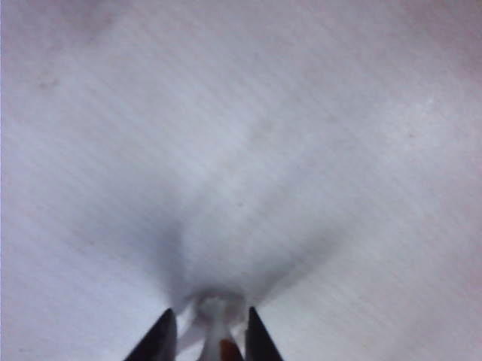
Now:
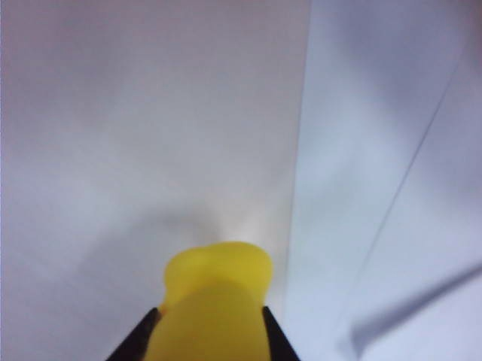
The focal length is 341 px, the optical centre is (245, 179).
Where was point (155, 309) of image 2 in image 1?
on the gripper
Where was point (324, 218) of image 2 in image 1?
out of view
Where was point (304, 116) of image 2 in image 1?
out of view
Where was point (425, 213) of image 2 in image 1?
out of view
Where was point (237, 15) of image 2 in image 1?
out of view
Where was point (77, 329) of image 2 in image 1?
out of view
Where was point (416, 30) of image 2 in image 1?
out of view
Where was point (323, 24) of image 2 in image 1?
out of view
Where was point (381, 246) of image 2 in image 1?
out of view
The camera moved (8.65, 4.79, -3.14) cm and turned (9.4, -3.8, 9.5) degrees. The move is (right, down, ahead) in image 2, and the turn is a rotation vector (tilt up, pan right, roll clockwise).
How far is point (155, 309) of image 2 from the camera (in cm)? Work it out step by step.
Match in image 1: it moves with the camera, so can't triangulate
Estimated depth ≈ 9.3 cm
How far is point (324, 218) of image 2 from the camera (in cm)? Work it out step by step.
Match in image 1: out of view, so can't triangulate
Estimated depth ≈ 13.4 cm
